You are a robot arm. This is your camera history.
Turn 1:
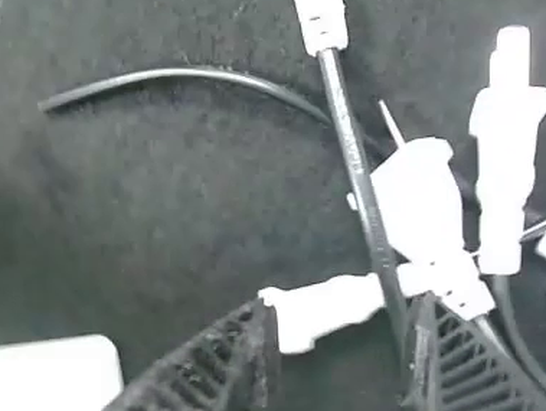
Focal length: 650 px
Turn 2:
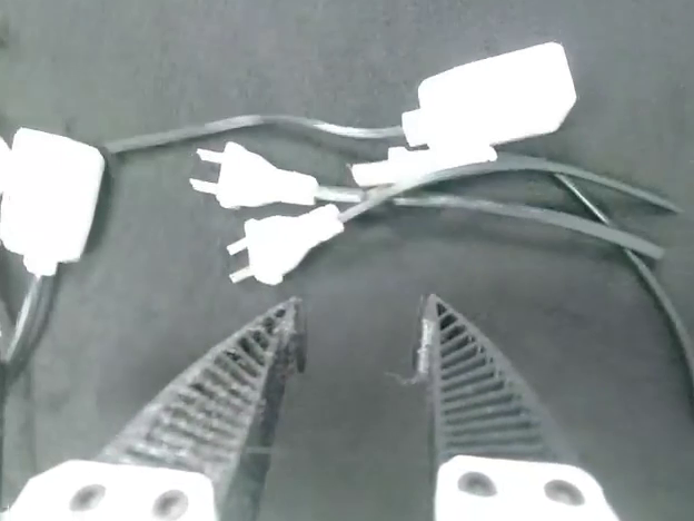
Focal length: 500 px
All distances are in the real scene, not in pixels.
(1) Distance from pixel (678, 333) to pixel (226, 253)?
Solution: They're about 6.8 inches apart.
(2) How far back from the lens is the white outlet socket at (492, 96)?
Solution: Depth: 6.6 inches.
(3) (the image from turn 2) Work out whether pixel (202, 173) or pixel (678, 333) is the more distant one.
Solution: It would be pixel (202, 173).
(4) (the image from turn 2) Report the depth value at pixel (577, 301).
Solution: 7.3 inches from the camera.
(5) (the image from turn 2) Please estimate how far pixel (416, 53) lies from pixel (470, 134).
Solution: It comes to 1.9 inches.
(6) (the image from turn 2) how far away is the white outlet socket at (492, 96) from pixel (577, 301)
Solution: Looks like 3.1 inches.
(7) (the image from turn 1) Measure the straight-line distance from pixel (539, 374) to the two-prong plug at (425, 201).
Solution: approx 2.0 inches
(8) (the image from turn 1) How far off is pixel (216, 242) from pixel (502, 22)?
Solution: Somewhere around 3.4 inches.
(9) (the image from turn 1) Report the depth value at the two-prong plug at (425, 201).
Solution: About 5.8 inches from the camera.
